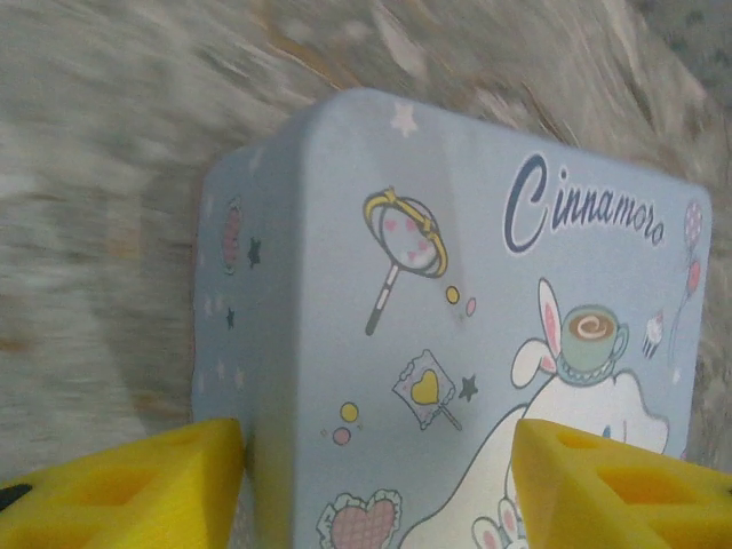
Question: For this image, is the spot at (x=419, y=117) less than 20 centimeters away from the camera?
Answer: yes

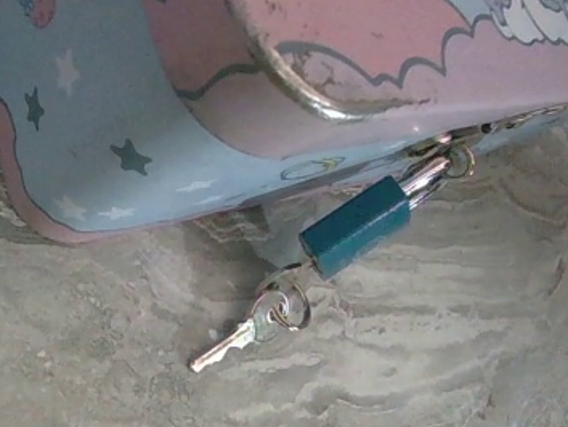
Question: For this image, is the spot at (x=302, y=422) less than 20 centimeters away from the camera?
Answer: yes

